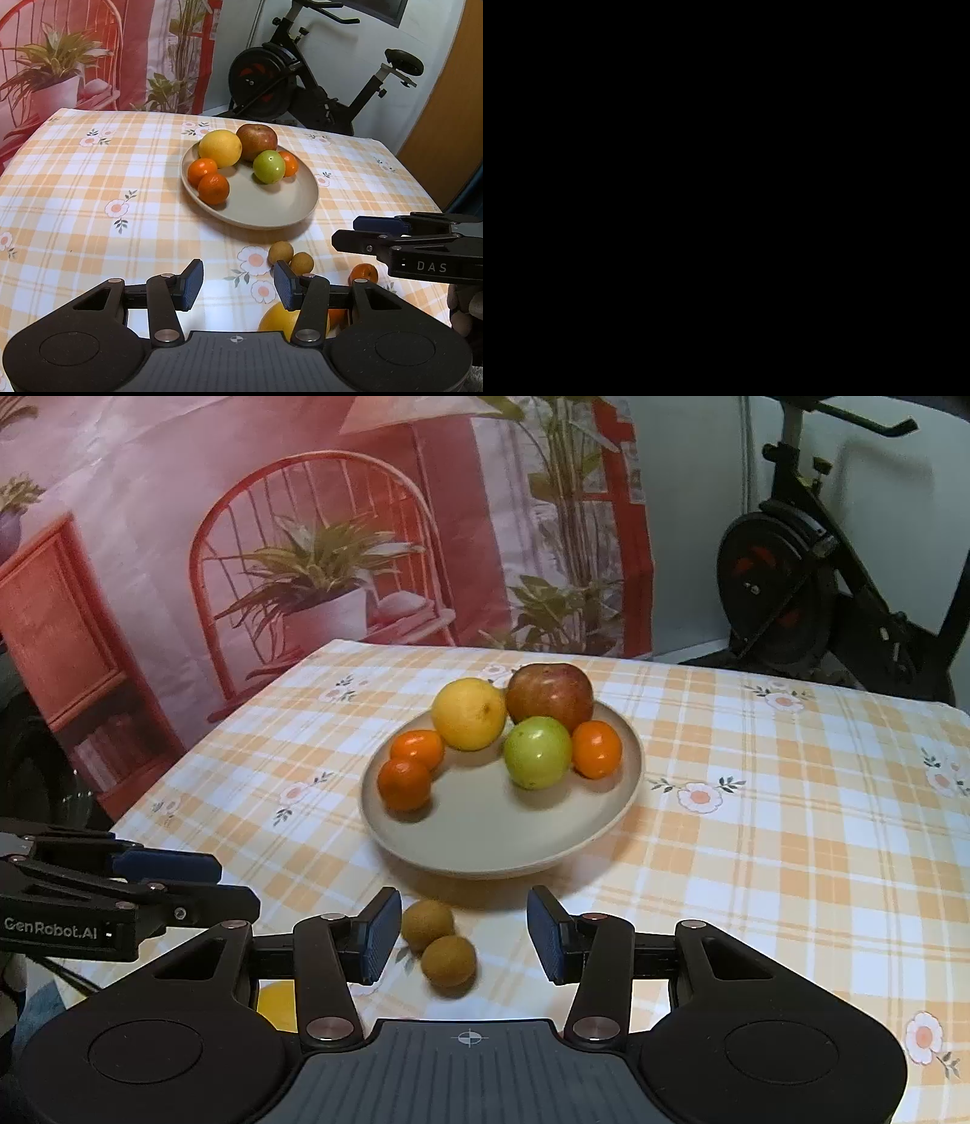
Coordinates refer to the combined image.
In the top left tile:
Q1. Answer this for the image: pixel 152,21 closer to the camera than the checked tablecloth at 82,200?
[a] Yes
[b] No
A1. b

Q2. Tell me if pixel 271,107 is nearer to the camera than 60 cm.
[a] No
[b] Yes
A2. a

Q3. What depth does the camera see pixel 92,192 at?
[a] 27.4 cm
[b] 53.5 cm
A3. a

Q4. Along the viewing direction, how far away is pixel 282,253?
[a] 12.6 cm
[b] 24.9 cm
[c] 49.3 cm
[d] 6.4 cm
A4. b

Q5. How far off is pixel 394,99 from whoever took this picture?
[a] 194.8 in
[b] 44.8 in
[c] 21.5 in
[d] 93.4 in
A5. b

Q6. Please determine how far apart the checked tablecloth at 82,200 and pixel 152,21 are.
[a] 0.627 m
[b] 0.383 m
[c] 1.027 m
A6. a

